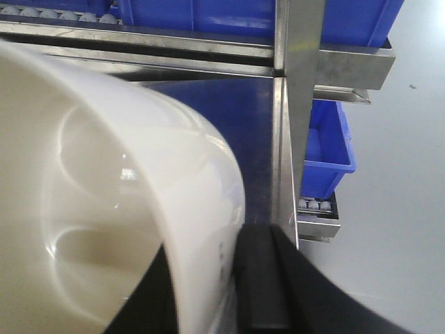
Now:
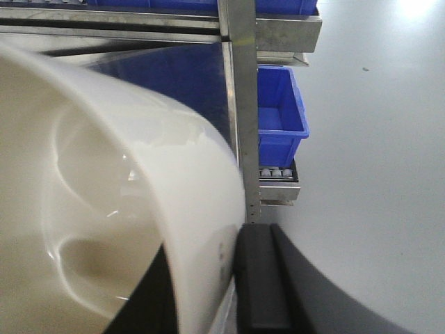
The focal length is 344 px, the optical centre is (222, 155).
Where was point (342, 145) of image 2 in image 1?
[385, 173]
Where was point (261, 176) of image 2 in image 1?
[298, 207]
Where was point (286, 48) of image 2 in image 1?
[348, 84]
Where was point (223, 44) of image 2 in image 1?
[275, 80]
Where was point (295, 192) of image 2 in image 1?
[334, 230]
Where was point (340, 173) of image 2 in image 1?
[381, 206]
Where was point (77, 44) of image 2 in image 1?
[108, 69]
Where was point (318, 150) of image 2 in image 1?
[358, 177]
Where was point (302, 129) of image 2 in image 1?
[348, 163]
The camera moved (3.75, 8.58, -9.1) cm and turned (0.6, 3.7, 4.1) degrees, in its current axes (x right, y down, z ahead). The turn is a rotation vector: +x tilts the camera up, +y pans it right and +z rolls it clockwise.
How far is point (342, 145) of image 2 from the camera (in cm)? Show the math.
Same point in image 1: (385, 173)
Lens distortion: small
With the camera's turn undone = (385, 173) rotated by (-0.6, -3.7, -4.1) degrees = (360, 165)
Parallax in y = 165 − 145 = 20 px
Pixels from centre = 165 − 155 = 10 px
Depth = (focal length × move down − pixels from centre × move ahead) / parallax = (344 × 8.58 − 10 × (-9.1)) / 20 = (2951.52 − (-91)) / 20 = 3042.52 / 20 = 152.1 cm
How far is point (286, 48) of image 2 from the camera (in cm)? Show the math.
Same point in image 1: (348, 84)
Lens distortion: small
With the camera's turn undone = (348, 84) rotated by (-0.6, -3.7, -4.1) degrees = (318, 81)
Parallax in y = 81 − 48 = 33 px
Pixels from centre = 81 − 155 = -74 px
Depth = (focal length × move down − pixels from centre × move ahead) / parallax = (344 × 8.58 − (-74) × (-9.1)) / 33 = (2951.52 − 673.4) / 33 = 2278.12 / 33 = 69.0 cm
